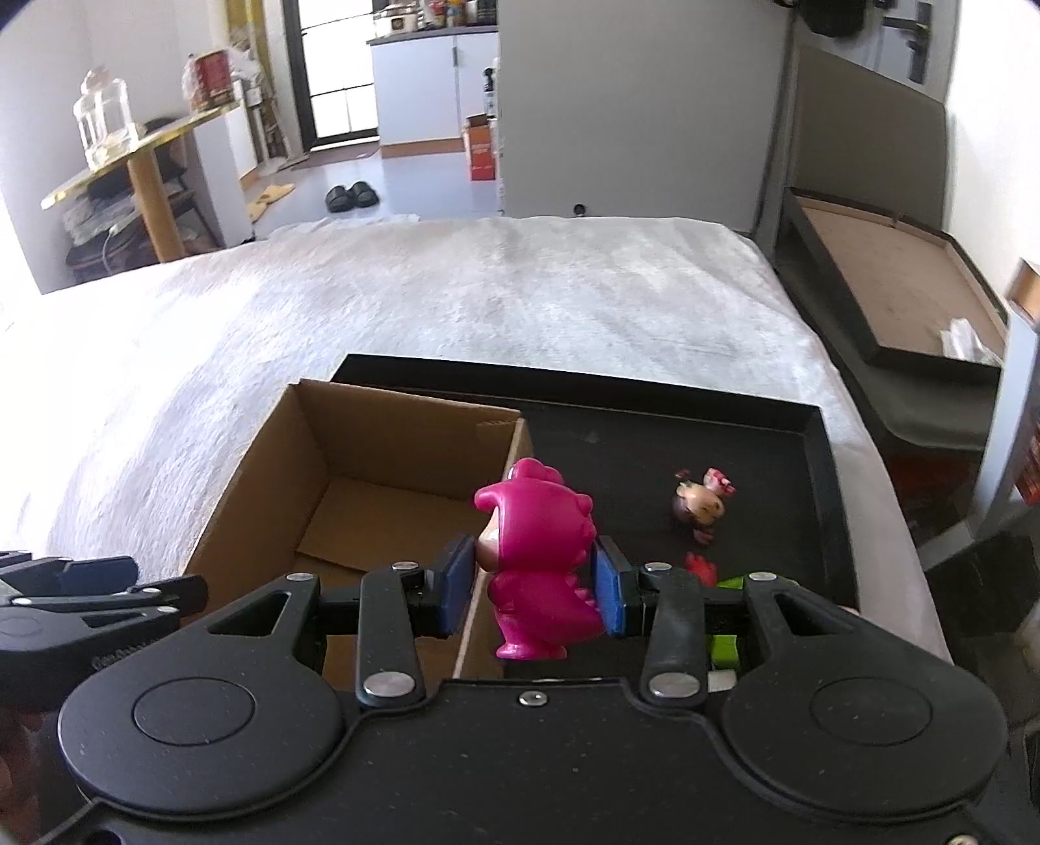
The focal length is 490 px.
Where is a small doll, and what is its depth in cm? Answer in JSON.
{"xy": [699, 506], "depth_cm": 28.8}
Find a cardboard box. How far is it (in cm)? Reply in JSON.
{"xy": [478, 130], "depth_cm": 173.7}
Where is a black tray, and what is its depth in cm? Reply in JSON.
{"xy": [619, 438], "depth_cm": 35.8}
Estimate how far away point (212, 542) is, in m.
0.199
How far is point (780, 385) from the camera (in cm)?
40.5
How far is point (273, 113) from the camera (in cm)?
219.7
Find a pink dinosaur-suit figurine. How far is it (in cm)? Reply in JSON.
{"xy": [539, 532], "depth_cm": 12.2}
